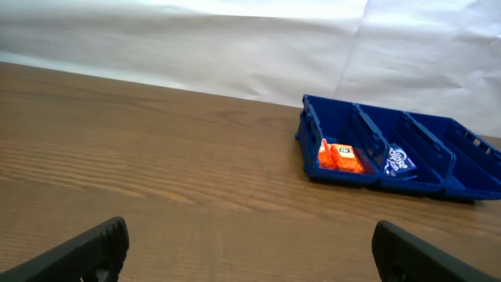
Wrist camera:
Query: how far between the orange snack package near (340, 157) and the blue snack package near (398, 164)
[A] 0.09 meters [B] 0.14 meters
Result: [A] 0.09 meters
